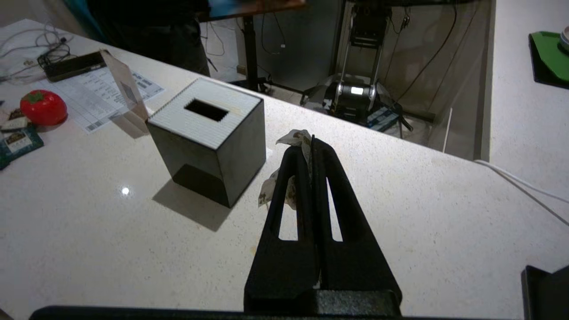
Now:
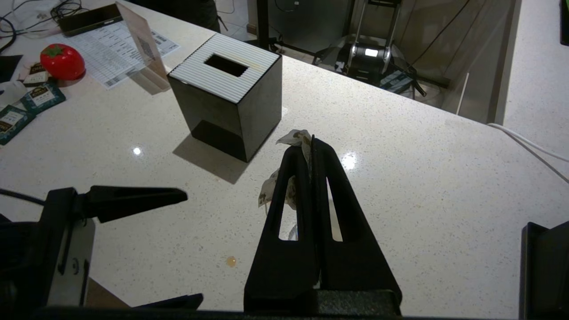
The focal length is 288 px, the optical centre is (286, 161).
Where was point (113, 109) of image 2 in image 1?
[92, 154]
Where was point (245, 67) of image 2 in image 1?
[226, 112]
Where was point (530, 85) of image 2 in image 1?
[511, 121]
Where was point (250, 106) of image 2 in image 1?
[231, 151]
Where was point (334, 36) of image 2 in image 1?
[321, 75]
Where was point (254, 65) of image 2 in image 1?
[235, 109]
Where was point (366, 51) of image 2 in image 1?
[352, 89]
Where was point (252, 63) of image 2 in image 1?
[233, 107]
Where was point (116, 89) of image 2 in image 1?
[97, 133]
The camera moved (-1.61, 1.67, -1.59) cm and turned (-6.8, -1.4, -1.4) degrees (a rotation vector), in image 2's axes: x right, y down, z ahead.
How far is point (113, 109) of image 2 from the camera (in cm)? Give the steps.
Match in image 1: (92, 154)
Lens distortion: small
Corrected for the turn = (92, 154) rotated by (6.8, 1.4, 1.4) degrees = (101, 115)
Disparity in x = 101 - 113 = -12 px
Pixels from centre = 101 - 286 = -185 px
Depth = (focal length × move right - pixels from centre × move ahead) / disparity = (288 × (-1.61) - (-185) × (-1.59)) / (-12) = (-463.68 - 294.15) / (-12) = -757.83 / (-12) = 63.2 cm
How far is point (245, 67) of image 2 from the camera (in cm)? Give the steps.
Match in image 1: (226, 112)
Lens distortion: small
Corrected for the turn = (226, 112) rotated by (6.8, 1.4, 1.4) degrees = (233, 75)
Disparity in x = 233 - 245 = -12 px
Pixels from centre = 233 - 286 = -53 px
Depth = (focal length × move right - pixels from centre × move ahead) / disparity = (288 × (-1.61) - (-53) × (-1.59)) / (-12) = (-463.68 - 84.27) / (-12) = -547.95 / (-12) = 45.7 cm
